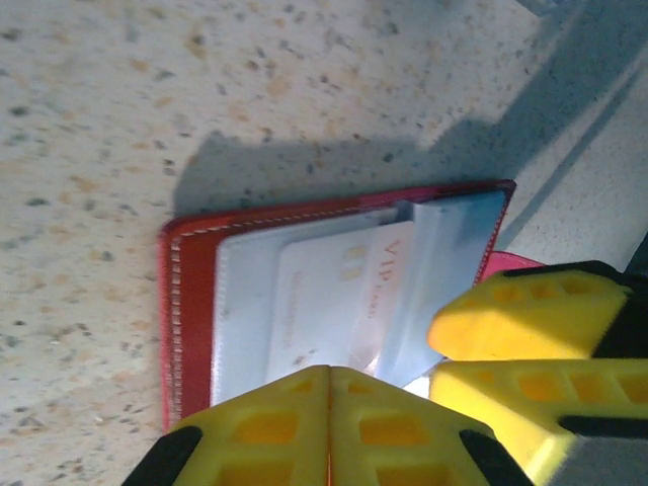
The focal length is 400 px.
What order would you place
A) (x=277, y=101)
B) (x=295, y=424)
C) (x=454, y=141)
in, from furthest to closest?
(x=454, y=141)
(x=277, y=101)
(x=295, y=424)

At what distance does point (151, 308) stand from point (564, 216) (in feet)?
0.880

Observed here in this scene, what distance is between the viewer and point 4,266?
7.2cm

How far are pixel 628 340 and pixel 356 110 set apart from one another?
0.117 metres

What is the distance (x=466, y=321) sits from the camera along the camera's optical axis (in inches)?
5.43

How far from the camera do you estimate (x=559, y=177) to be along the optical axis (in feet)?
0.749

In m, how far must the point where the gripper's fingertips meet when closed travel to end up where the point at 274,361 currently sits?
0.031

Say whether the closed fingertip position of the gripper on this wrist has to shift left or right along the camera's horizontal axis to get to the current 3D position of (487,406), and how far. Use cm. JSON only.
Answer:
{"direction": "right", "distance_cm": 4.3}

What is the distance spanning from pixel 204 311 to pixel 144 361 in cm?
2.2

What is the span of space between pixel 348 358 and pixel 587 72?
0.588 feet

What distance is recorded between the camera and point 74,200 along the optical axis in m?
0.074

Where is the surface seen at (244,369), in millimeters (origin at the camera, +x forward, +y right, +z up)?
(112, -23, -36)

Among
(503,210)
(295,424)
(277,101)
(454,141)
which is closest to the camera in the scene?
(295,424)

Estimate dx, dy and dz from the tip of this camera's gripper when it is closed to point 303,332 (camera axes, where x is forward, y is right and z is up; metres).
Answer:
(0.029, -0.008, 0.006)

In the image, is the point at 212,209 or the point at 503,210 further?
the point at 503,210

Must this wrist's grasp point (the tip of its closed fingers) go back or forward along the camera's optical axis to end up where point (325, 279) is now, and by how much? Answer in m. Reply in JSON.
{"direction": "forward", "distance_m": 0.025}

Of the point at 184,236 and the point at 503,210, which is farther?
the point at 503,210

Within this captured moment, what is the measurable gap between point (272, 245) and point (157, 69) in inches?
1.82

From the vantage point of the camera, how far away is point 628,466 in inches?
3.56

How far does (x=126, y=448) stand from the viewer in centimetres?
10.9

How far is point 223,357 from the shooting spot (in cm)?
10.5

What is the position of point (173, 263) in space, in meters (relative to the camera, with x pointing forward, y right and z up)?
(0.087, -0.033, -0.005)

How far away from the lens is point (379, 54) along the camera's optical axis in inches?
4.13

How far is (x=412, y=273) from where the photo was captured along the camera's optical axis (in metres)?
0.149

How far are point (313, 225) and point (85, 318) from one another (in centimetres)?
5.8

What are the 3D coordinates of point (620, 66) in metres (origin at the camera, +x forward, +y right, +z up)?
(0.212, 0.161, 0.096)

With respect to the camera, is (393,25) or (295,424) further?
(393,25)
